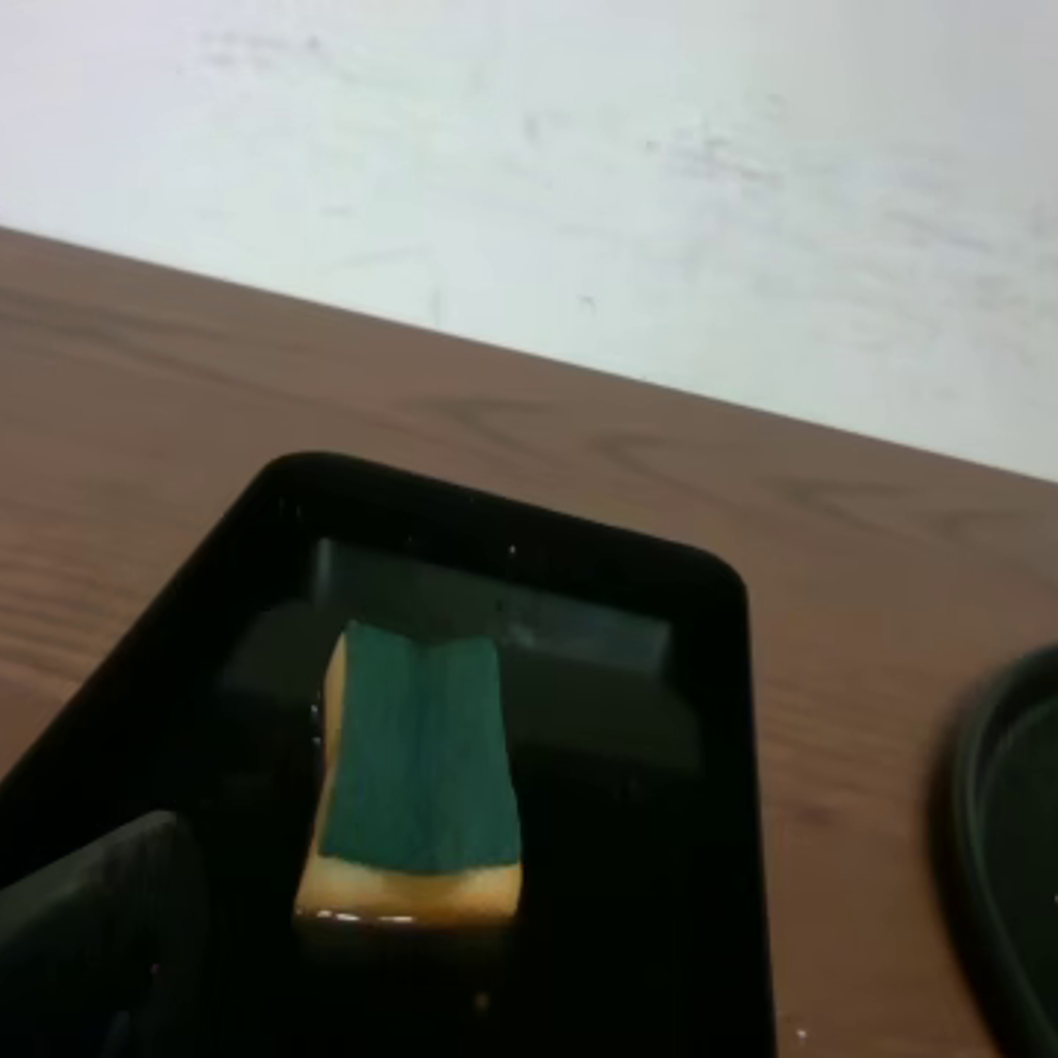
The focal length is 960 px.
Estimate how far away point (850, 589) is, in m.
0.479
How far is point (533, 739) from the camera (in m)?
0.330
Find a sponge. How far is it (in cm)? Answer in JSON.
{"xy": [415, 853], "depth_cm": 26.0}
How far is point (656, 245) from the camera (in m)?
0.573
